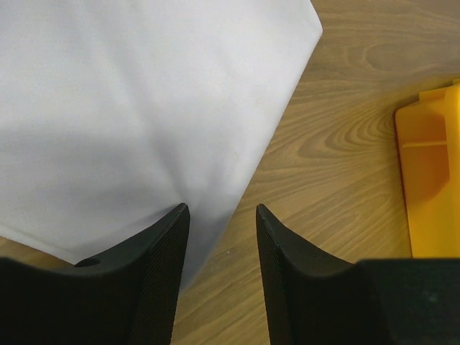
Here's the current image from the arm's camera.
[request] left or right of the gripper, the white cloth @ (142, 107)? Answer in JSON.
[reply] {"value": "left"}
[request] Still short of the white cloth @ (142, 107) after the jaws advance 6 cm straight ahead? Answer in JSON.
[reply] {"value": false}
